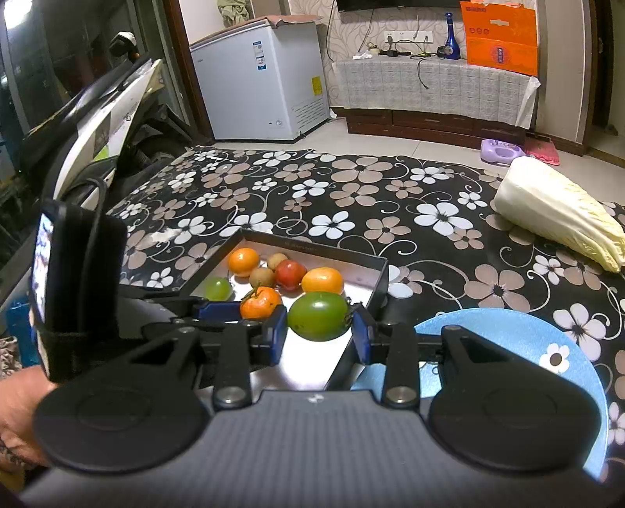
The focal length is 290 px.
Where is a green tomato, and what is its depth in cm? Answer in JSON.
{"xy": [317, 316], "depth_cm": 12.9}
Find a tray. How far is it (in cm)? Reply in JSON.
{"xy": [309, 365], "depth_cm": 22.2}
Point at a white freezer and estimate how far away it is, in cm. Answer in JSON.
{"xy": [259, 74], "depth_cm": 161.9}
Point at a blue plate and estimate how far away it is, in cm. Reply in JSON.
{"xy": [526, 335], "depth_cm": 17.7}
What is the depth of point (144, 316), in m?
0.144
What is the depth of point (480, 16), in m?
0.954
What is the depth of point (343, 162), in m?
0.506
